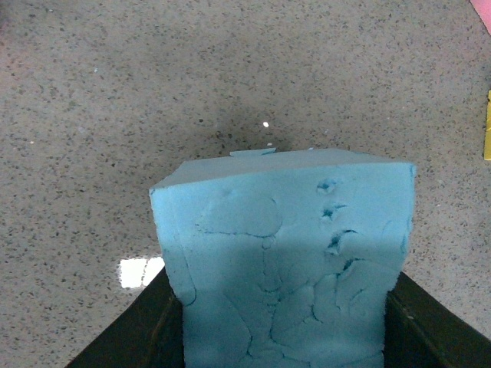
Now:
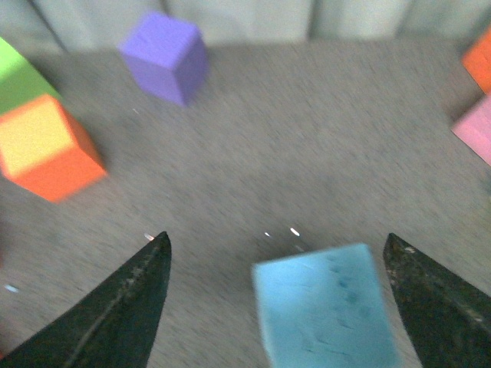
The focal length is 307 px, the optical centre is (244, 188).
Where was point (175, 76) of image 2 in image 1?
out of view
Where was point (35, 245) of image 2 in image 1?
out of view
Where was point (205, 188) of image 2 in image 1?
[149, 62]
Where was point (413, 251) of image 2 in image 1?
on the gripper
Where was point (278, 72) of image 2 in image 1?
out of view
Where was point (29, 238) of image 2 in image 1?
out of view
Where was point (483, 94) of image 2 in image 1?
out of view
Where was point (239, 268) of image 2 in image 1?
hidden
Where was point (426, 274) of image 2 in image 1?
on the gripper
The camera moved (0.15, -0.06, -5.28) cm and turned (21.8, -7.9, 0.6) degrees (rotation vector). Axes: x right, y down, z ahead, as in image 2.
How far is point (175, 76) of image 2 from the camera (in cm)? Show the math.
Match in image 1: out of view, so can't triangulate
Depth ≈ 29.0 cm
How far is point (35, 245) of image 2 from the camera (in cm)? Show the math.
Match in image 1: out of view, so can't triangulate
Depth ≈ 27.0 cm
